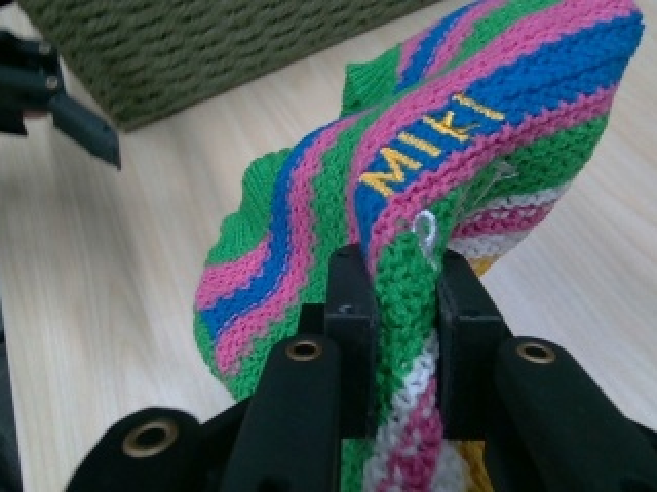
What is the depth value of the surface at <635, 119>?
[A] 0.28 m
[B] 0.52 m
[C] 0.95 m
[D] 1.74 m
A
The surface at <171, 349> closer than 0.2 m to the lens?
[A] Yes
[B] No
B
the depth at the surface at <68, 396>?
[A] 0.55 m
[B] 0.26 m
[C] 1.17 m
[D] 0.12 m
B
